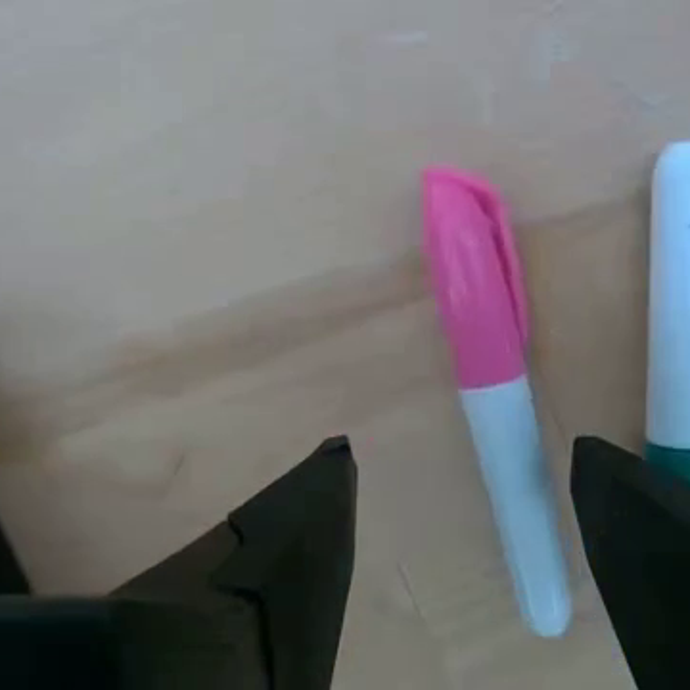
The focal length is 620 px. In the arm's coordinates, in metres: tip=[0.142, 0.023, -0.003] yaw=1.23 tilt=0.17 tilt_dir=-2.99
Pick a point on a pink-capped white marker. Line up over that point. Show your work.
Pink-capped white marker: at (491, 432)
Where the gripper would land: (459, 427)
Error right in the image: about 0.007 m
Error up in the image: about 0.002 m
Image right, in the arm's axes = (cos(yaw), sin(yaw)) = (cos(1.23), sin(1.23)) = (0.334, 0.942)
Image up, in the arm's axes = (-sin(yaw), cos(yaw)) = (-0.942, 0.334)
Move = error right * image right + error up * image up = 0.007 * (0.334, 0.942) + 0.002 * (-0.942, 0.334) = (0.000, 0.007) m
New position = tip + move = (0.142, 0.023) + (0.000, 0.007) = (0.142, 0.030) m
Distance to move = sqrt(0.000^2 + 0.007^2) = 0.007 m
Already lined up (within 0.02 m)? 0.007 < 0.02, so yes
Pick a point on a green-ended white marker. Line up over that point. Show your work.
Green-ended white marker: at (685, 305)
Where the gripper would land: (459, 427)
Error right in the image: about 0.040 m
Error up in the image: about 0.027 m
Image right, in the arm's axes = (cos(yaw), sin(yaw)) = (cos(1.23), sin(1.23)) = (0.334, 0.942)
Image up, in the arm's axes = (-sin(yaw), cos(yaw)) = (-0.942, 0.334)
Move = error right * image right + error up * image up = 0.040 * (0.334, 0.942) + 0.027 * (-0.942, 0.334) = (-0.012, 0.047) m
New position = tip + move = (0.142, 0.023) + (-0.012, 0.047) = (0.130, 0.070) m
Distance to move = sqrt((-0.012)^2 + 0.047^2) = 0.049 m
Already lined up (within 0.02 m)? 0.049 >= 0.02, so no
